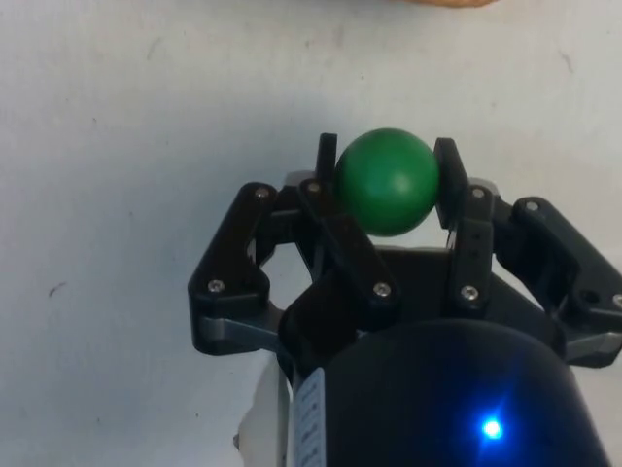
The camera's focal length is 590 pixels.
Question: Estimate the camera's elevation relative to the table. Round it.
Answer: roughly 0.32 m

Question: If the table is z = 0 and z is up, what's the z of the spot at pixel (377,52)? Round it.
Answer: roughly 0.00 m

